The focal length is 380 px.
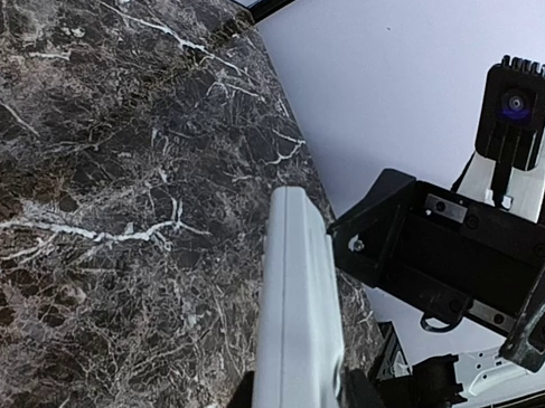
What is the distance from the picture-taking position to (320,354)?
0.08m

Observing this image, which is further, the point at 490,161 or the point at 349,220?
the point at 490,161

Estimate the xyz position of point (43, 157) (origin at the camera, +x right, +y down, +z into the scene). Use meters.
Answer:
(-0.171, -0.032, 0.250)

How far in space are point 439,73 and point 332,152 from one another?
26.5cm

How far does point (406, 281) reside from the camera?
203mm

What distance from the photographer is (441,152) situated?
2.182 feet

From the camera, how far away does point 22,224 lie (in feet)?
0.73

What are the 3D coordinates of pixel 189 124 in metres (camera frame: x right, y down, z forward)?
(-0.094, -0.088, 0.420)

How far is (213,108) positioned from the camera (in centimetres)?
47.5

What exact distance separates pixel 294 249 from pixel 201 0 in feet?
1.84

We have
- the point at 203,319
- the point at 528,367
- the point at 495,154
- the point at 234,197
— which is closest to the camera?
the point at 528,367

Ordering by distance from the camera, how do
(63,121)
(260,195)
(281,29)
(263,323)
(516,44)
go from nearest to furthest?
(263,323)
(63,121)
(260,195)
(516,44)
(281,29)

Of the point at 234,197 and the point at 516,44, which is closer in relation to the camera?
the point at 234,197

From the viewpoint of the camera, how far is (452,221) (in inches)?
7.78

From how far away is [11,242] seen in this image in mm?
210

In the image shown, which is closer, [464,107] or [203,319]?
[203,319]

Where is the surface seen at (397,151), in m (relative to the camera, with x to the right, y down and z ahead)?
(0.240, -0.100, 0.704)

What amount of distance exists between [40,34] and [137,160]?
0.15 m

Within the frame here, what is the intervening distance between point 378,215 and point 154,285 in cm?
20.7

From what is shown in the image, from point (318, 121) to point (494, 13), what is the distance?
418 mm

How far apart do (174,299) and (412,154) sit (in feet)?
1.78

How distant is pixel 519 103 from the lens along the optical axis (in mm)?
153

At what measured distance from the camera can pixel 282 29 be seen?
2.546ft
